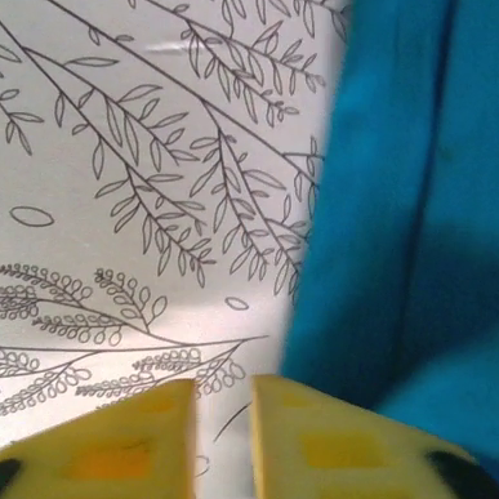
tool tip to the fabric near (459, 311) along axis:
1 inch.
lateral correction for the fabric near (459, 311):
Right.
